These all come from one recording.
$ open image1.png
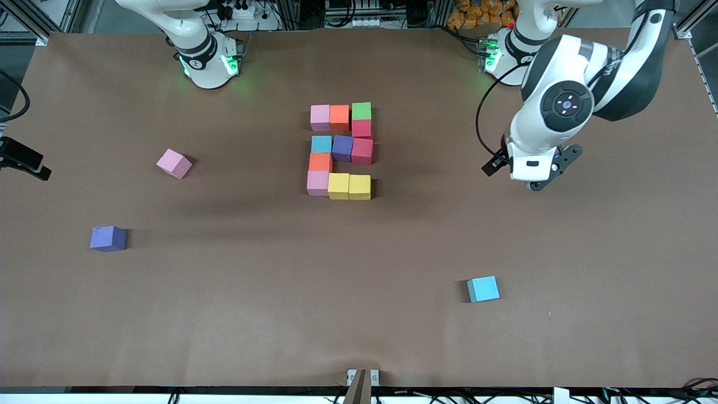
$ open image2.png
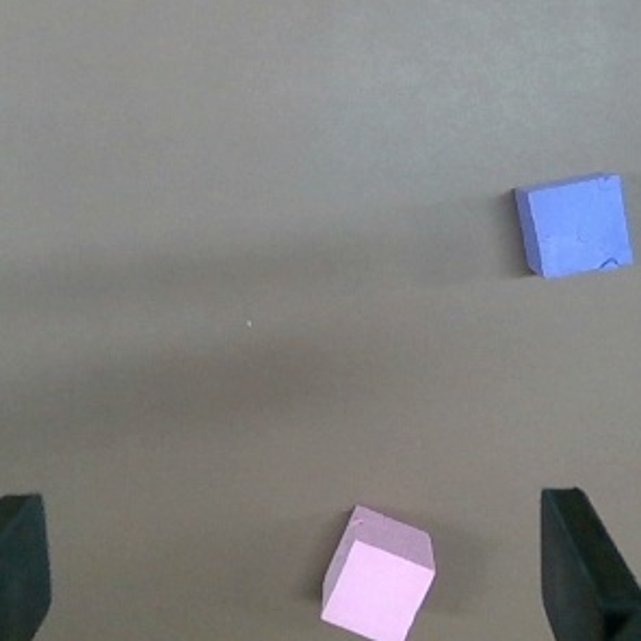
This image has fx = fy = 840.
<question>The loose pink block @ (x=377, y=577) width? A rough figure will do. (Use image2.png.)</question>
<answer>3 inches.</answer>
